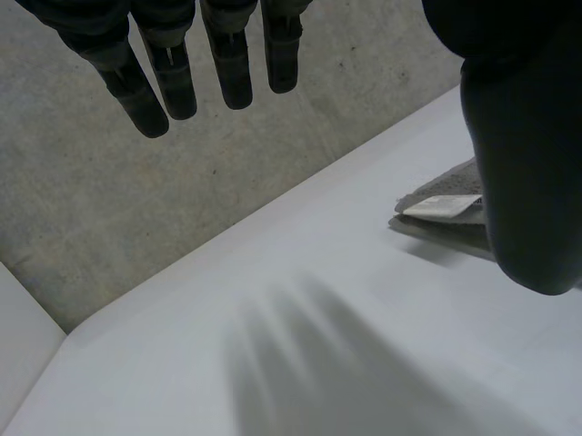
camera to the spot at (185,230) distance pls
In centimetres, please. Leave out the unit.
63.5
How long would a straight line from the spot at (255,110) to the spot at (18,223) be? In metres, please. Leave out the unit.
0.427
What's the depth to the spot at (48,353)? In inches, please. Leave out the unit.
20.3
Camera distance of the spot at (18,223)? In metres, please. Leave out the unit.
0.559
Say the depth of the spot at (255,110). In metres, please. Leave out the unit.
0.636
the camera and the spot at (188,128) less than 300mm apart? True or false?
false
